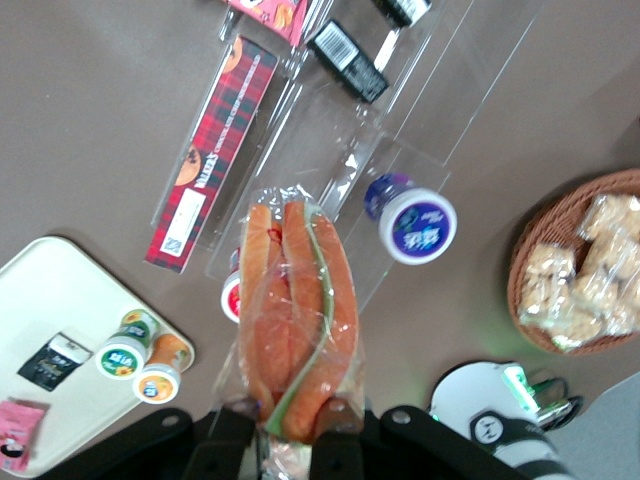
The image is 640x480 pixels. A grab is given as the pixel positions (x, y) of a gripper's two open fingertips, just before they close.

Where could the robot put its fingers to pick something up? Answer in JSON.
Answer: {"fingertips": [[180, 146], [240, 174]]}

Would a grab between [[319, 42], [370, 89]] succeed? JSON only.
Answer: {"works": false, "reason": "too_narrow"}

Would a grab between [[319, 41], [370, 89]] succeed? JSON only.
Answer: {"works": false, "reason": "too_narrow"}

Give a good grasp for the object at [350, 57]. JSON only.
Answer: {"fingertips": [[323, 86], [365, 42]]}

